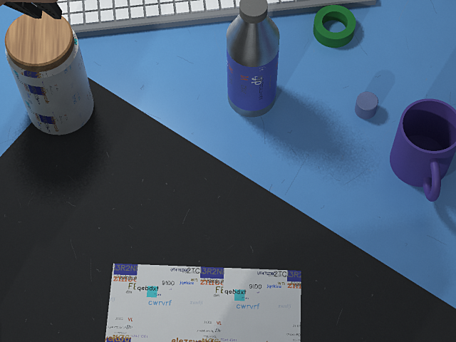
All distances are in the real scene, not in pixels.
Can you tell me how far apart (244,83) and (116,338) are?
1.042 feet

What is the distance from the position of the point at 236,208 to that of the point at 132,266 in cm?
13.6

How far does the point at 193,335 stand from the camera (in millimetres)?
1050

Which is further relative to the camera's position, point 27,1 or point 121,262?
point 121,262

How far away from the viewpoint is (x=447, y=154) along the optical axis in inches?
41.85

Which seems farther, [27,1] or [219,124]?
[219,124]

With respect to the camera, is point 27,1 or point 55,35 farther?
point 55,35

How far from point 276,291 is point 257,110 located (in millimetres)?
224

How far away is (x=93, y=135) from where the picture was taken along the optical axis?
1.163 meters

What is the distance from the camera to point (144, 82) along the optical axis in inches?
47.11

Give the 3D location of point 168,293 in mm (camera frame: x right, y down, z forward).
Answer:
(-66, 135, 1072)

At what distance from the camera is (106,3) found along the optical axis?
1230 mm

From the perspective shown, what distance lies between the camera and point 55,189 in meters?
1.131

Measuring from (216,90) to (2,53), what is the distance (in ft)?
0.898

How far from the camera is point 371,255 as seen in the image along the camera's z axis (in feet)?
3.577

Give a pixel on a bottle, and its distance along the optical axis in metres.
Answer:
(252, 60), 1.061 metres

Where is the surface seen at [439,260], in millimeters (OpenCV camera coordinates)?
(236, 100, 1087)

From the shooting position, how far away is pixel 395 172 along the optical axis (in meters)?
1.134
